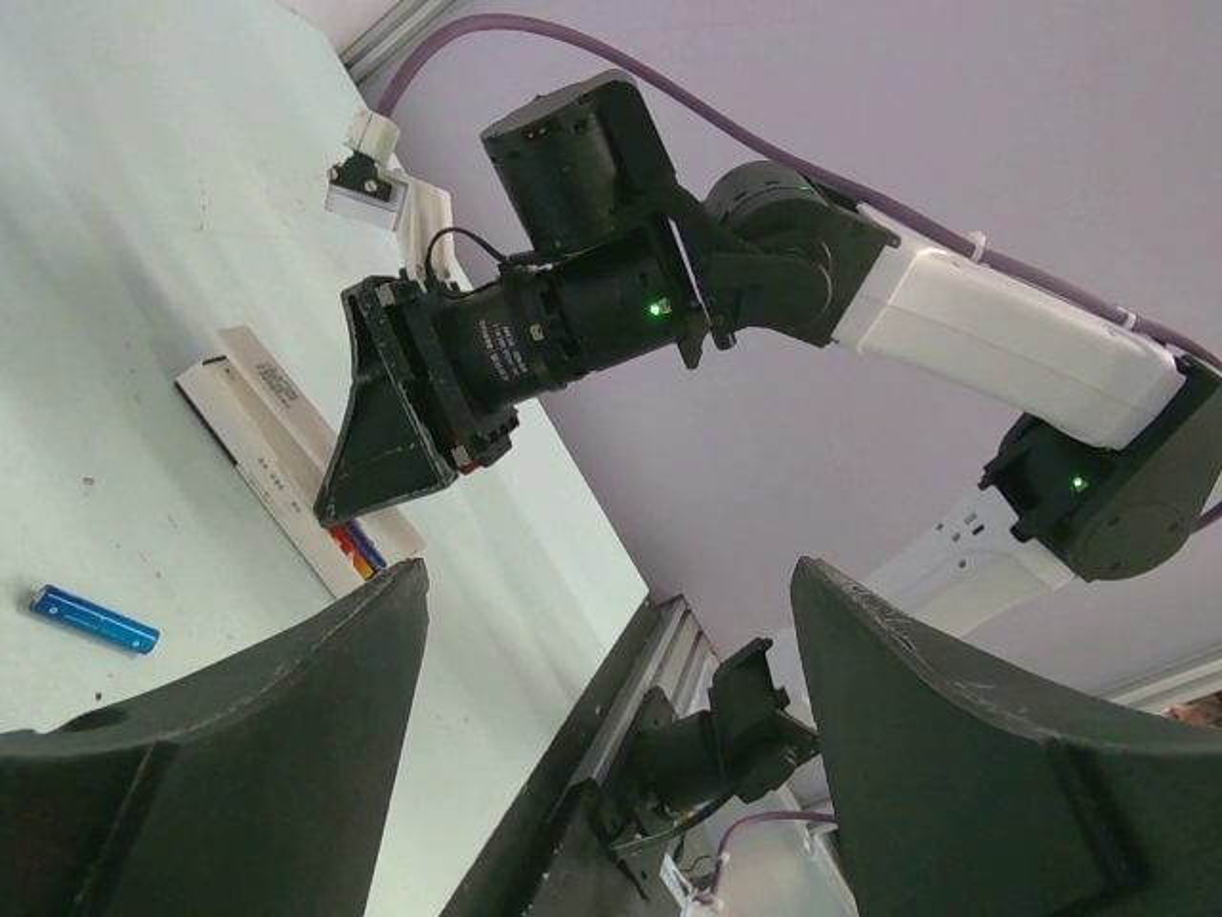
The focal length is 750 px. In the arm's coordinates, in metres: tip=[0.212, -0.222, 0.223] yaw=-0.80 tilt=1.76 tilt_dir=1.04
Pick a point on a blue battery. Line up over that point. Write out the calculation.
Blue battery: pixel (52, 602)
Going straight down, the gripper lands: left of the image
Gap right in the image ≈ -0.044 m (as if seen from straight overhead; perspective puts the point's pixel right of the landing spot)
Gap up in the image ≈ 0.082 m
Image right, in the arm's axes = (cos(yaw), sin(yaw)) = (cos(-0.80), sin(-0.80)) = (0.697, -0.717)
Image up, in the arm's axes = (-sin(yaw), cos(yaw)) = (0.717, 0.697)
Move = gap right × image right + gap up × image up = -0.044 × (0.697, -0.717) + 0.082 × (0.717, 0.697) = (0.028, 0.089) m
Goal = tip + move = (0.212, -0.222) + (0.028, 0.089) = (0.240, -0.133) m
Length of the move = √(0.028² + 0.089²) = 0.093 m
Lined up before moving (within 0.02 m)? 0.093 ≥ 0.02, so no
